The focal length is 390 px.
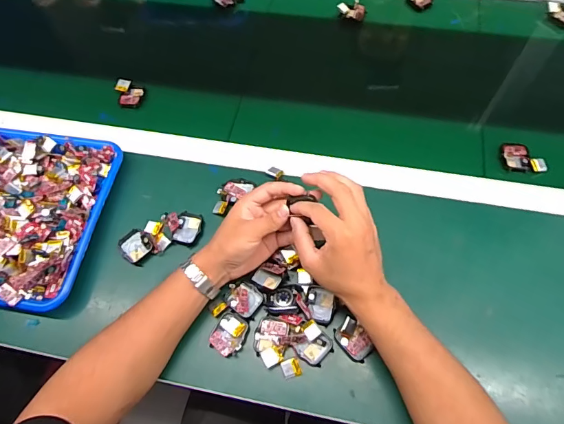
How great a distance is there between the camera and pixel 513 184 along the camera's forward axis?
53.6 centimetres

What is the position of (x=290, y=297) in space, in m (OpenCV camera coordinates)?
(0.010, 0.103, 0.476)

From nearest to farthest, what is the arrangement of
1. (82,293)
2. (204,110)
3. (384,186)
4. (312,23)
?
(82,293) → (384,186) → (204,110) → (312,23)

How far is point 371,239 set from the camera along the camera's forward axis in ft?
1.333

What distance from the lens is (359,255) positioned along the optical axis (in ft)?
1.296

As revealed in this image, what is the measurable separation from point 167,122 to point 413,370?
0.484m

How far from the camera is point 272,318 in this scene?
1.546ft

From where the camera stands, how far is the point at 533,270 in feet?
1.579

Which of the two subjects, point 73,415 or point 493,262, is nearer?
point 73,415

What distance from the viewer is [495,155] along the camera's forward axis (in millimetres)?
557

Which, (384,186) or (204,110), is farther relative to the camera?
(204,110)

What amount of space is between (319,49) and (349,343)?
2.865 feet

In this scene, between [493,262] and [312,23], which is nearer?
[493,262]

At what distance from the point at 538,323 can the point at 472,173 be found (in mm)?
212

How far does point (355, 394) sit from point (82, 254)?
374 millimetres

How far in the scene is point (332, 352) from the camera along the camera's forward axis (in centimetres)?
45.8

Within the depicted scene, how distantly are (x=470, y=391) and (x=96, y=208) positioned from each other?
48.8cm

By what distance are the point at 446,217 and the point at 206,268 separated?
32.2 centimetres

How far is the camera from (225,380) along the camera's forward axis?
45.3 centimetres

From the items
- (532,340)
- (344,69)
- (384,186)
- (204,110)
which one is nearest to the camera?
(532,340)

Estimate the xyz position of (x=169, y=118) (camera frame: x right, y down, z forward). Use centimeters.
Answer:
(-17.7, -14.6, 61.5)

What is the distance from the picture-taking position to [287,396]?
17.50 inches

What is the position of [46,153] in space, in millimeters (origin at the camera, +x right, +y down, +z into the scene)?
(-338, -84, 562)
